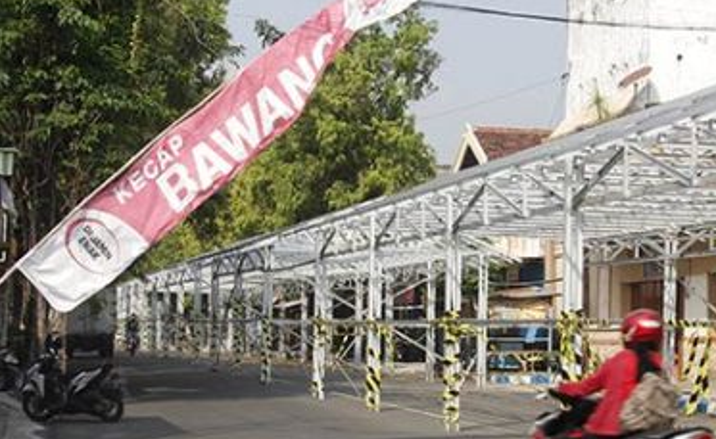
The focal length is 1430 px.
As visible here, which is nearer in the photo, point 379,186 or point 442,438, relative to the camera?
point 442,438

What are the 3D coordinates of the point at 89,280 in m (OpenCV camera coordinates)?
(-2.71, 0.63, 14.68)

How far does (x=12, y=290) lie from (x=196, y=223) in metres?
5.05

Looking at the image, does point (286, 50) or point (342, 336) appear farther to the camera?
point (342, 336)

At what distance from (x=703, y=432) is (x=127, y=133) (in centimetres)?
1866

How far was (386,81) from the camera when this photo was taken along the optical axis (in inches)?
1851

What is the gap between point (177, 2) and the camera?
28.1m

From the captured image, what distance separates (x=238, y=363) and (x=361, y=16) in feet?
104

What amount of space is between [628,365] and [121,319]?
70821 millimetres

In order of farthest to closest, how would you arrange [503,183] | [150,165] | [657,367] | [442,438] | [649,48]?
[649,48] → [503,183] → [442,438] → [150,165] → [657,367]

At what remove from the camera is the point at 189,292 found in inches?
2592

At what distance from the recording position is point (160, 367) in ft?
153

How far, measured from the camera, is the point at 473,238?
2979 cm

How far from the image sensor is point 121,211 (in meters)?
14.6

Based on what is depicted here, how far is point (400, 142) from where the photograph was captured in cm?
4644

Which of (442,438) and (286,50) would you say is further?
(442,438)

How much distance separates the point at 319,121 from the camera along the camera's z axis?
4576 cm

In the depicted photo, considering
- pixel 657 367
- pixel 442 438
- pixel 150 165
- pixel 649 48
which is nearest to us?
pixel 657 367

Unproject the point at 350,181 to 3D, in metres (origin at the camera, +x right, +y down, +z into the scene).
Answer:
(-0.24, -1.26, 47.48)

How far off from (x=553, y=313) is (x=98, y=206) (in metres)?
25.4

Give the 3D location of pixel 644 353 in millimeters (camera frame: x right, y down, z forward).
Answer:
(1951, 916, 9637)

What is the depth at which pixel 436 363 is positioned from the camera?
39.7 meters

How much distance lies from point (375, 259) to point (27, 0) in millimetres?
9573
